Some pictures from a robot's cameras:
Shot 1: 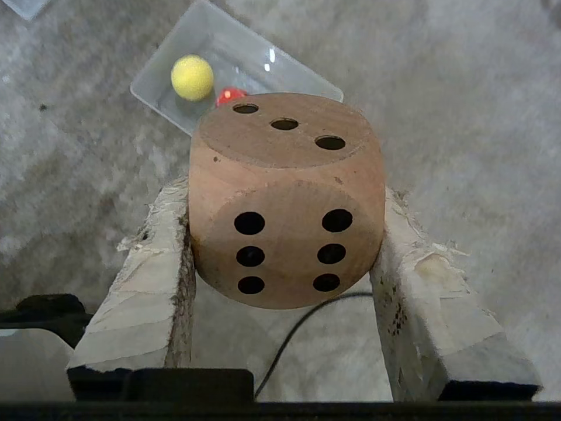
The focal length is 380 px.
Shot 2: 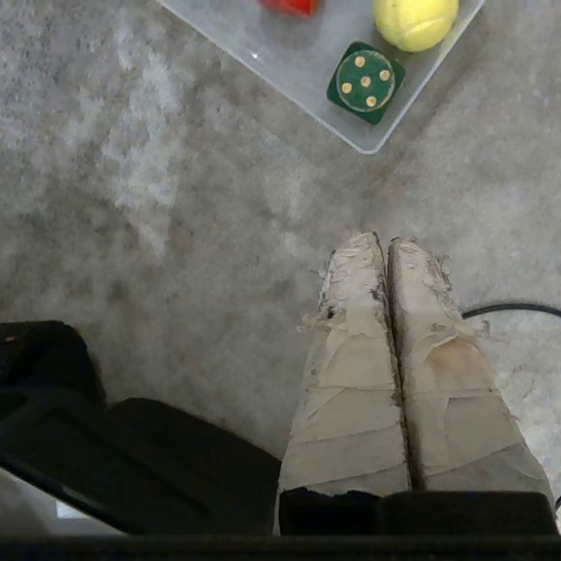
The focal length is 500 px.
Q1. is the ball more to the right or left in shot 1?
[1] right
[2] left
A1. 2

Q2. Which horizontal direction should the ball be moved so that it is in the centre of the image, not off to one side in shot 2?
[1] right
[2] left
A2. 2

